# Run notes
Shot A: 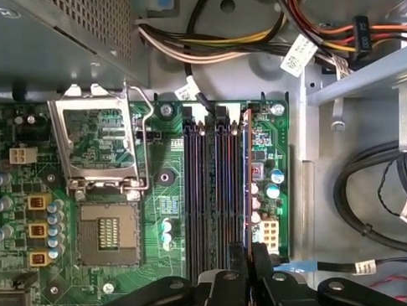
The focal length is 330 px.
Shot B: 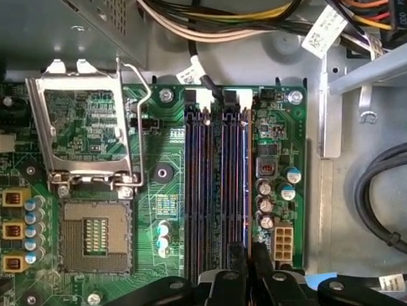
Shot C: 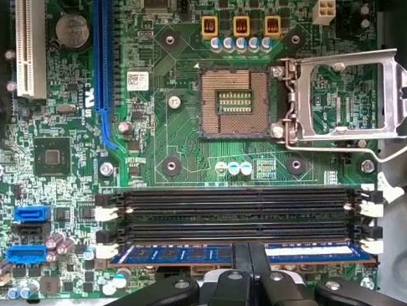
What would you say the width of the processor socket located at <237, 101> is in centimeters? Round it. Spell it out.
Four centimetres.

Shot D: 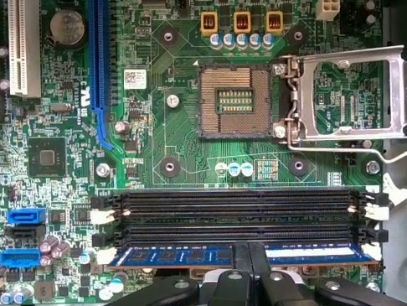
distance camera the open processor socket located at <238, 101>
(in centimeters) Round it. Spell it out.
Nineteen centimetres.

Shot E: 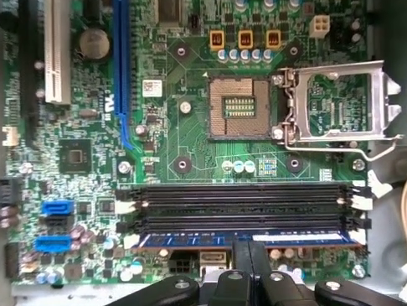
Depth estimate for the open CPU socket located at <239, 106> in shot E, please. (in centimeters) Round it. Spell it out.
Twenty-two centimetres.

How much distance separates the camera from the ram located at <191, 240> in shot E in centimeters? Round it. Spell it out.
Twenty-one centimetres.

